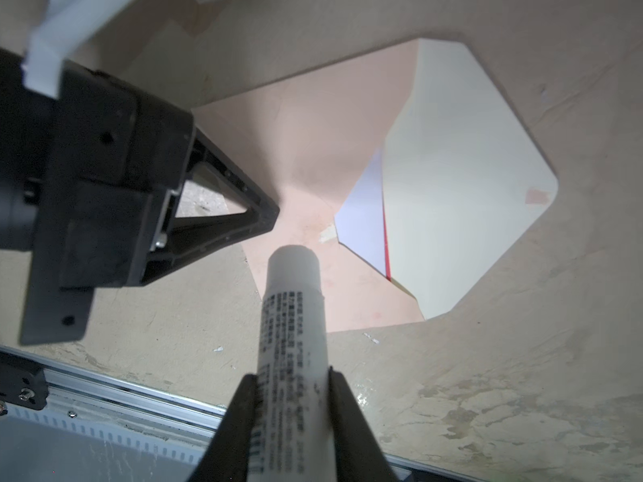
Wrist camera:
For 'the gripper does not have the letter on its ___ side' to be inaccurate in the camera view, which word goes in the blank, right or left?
right
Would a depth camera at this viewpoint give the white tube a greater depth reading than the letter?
no
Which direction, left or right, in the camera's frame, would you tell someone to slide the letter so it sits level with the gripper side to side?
left
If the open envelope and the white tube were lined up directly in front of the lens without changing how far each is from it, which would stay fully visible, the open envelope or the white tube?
the white tube
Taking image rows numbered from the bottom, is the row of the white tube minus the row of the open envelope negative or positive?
negative
